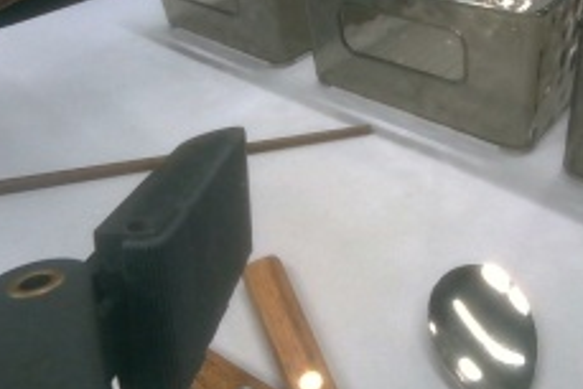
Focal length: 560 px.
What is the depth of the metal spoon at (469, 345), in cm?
18.9
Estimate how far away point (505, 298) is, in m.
0.20
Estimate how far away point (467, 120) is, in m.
0.29
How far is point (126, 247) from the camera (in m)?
0.06
